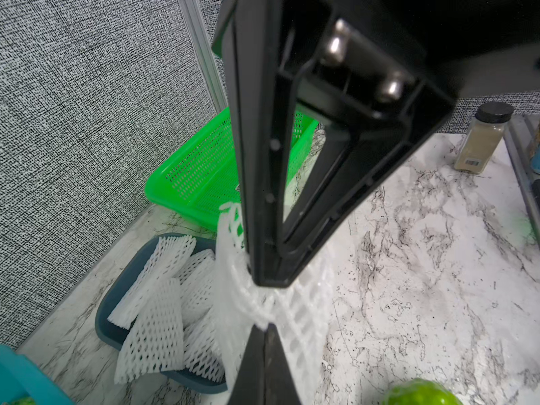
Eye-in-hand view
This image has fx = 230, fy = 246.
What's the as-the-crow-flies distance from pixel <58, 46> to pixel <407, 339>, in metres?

0.682 metres

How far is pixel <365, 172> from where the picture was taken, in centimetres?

7.7 centimetres

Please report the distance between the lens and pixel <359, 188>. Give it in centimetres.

7.9 centimetres

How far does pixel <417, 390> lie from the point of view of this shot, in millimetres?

204 millimetres

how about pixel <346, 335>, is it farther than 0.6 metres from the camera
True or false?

False

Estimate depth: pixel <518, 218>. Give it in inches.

14.2 inches

